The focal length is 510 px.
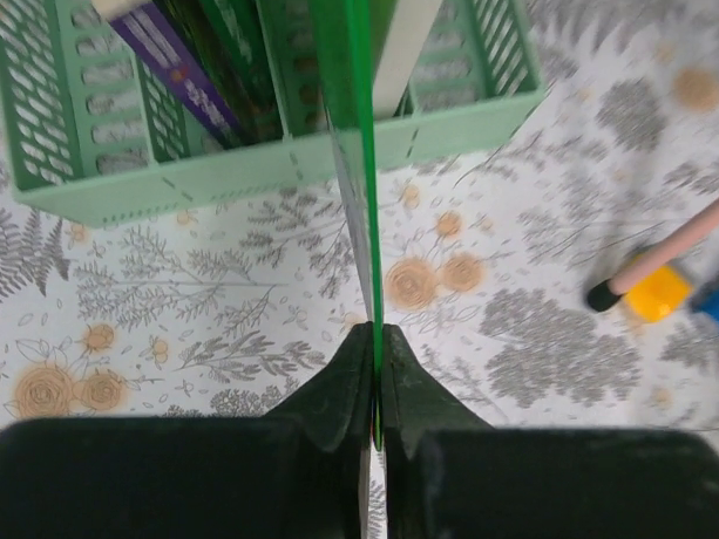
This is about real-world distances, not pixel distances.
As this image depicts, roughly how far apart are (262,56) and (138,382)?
0.810 feet

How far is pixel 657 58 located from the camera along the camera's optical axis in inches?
15.95

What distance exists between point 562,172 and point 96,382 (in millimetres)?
390

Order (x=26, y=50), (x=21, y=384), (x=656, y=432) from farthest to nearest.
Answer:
(x=21, y=384)
(x=26, y=50)
(x=656, y=432)

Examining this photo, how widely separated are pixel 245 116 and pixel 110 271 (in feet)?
0.51

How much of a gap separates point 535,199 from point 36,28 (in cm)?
38.4

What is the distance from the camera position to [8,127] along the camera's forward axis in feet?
1.00

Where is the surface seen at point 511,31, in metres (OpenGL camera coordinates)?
(0.102, 0.159, -0.330)

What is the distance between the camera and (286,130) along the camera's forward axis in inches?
11.94

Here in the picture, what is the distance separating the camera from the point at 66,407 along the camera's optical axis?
375 millimetres

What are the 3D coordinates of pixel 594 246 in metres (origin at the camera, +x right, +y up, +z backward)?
(0.186, 0.018, -0.389)

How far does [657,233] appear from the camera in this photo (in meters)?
0.39

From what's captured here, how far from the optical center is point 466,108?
0.31 metres

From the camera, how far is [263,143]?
382 millimetres

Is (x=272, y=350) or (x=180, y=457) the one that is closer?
(x=180, y=457)

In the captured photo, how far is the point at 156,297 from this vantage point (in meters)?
0.38

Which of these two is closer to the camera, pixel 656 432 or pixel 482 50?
pixel 656 432

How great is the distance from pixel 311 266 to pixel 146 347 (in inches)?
5.34

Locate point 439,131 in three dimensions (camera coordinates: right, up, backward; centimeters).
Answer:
(5.3, 9.1, -33.1)

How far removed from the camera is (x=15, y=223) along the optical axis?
38.8cm

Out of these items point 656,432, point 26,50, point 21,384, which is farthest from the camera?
point 21,384

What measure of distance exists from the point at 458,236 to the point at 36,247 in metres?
0.32

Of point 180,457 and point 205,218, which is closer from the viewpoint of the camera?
point 180,457
